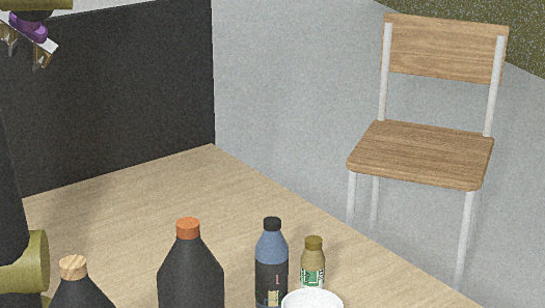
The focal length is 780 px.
| point <133, 135> depth value | 1.80 m |
| point <379, 285> distance from viewpoint | 1.40 m |
| point <379, 306> camera distance | 1.34 m |
| point <151, 45> compared to point <61, 250>, nearer | Point <61, 250> |
| distance point <379, 306> to point <61, 250> | 0.61 m |
| point <41, 282> camera depth | 1.19 m |
